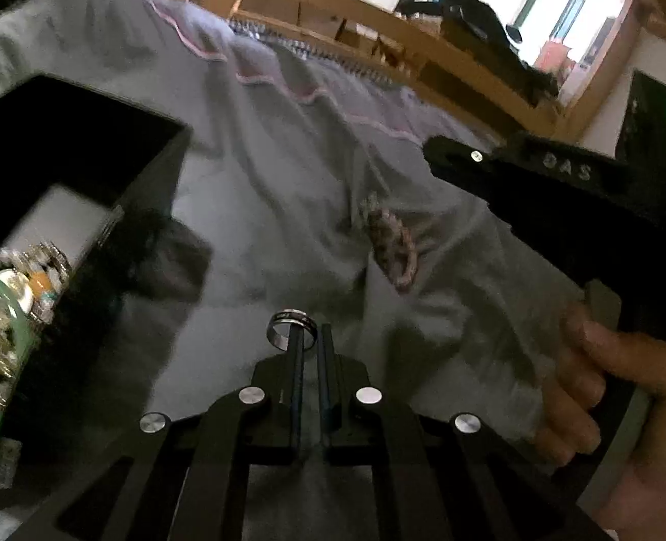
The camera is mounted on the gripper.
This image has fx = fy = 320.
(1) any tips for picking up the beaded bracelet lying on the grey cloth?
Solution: Pinch it gently by the beads and lift straight up so you don't snag the fabric.
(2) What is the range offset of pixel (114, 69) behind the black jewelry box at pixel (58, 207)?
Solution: 3.6 cm.
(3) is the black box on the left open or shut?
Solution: open at the top
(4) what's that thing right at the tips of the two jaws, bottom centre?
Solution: It's a shiny silver ring with a dark band.
